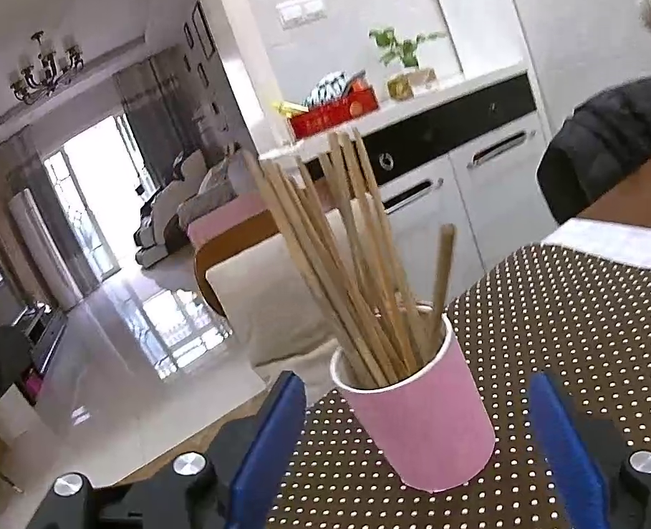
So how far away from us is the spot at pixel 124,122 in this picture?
~5.11 m.
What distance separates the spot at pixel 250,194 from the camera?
~2.94 m.
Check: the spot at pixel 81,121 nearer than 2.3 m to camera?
No.
